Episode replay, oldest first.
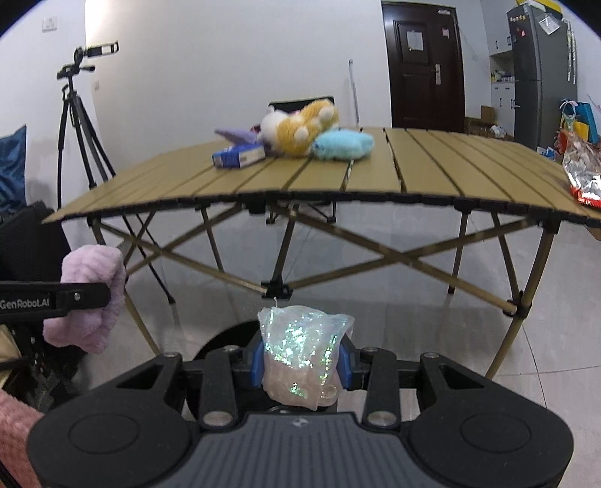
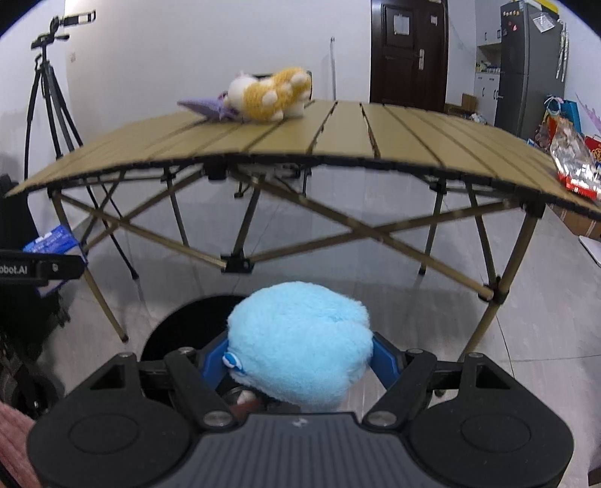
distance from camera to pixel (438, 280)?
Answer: 82 cm or so.
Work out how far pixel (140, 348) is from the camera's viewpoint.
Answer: It's roughly 64 cm from the lens.
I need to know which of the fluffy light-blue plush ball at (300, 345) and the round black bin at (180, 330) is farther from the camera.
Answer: The round black bin is the farther one.
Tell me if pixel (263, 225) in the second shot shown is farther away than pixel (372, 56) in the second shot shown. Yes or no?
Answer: No.
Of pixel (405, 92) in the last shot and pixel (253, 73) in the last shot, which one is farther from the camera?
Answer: The more distant is pixel (405, 92) in the last shot.
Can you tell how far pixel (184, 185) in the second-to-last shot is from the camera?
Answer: 36 cm or so.
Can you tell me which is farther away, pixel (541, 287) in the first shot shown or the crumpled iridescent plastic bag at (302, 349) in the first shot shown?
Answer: pixel (541, 287) in the first shot shown
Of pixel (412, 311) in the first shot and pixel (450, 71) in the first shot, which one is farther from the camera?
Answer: Pixel (450, 71) in the first shot, I'd say.
